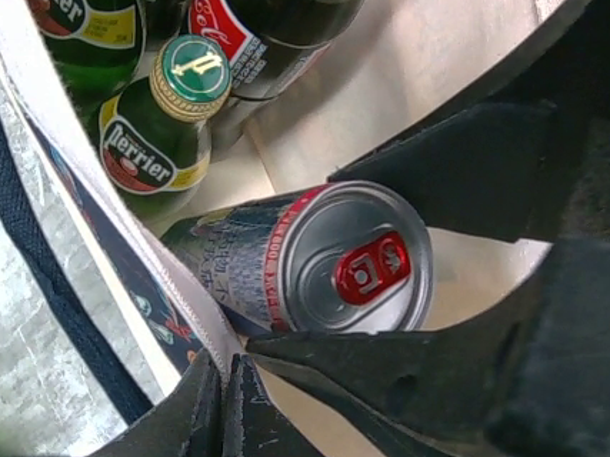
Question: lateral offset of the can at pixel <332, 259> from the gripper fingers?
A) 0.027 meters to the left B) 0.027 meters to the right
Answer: B

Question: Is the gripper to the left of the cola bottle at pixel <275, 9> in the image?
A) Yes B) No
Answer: A

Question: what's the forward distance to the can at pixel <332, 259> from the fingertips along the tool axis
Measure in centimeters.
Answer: 2.2 centimeters

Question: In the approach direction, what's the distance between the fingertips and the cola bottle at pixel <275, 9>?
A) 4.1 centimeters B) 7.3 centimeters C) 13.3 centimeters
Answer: C

